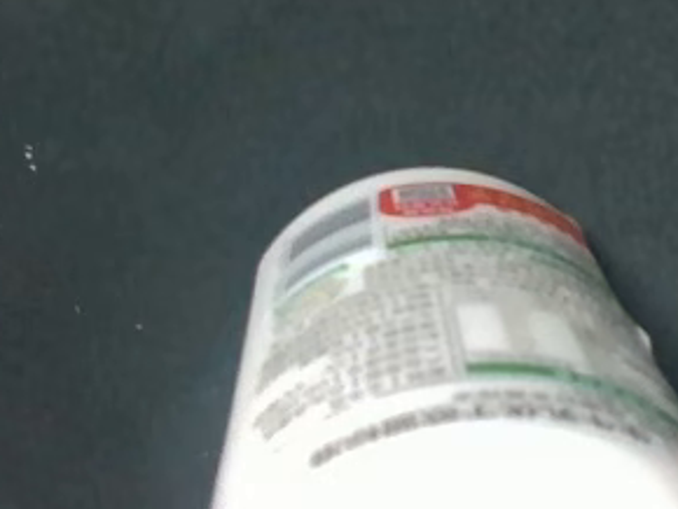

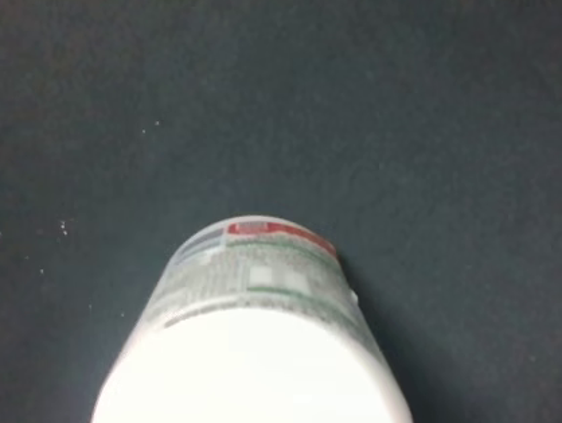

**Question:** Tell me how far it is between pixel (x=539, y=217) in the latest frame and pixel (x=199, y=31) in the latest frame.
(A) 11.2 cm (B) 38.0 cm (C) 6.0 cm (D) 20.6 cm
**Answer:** (A)

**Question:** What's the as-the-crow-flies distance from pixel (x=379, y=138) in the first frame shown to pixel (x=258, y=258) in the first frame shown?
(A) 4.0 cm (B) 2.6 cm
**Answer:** (B)

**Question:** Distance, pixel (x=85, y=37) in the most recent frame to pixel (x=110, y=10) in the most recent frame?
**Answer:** 1.0 cm

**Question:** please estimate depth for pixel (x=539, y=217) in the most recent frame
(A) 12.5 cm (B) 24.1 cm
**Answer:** (B)

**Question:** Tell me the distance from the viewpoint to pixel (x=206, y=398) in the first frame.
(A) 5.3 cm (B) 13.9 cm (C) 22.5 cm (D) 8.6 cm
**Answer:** (C)

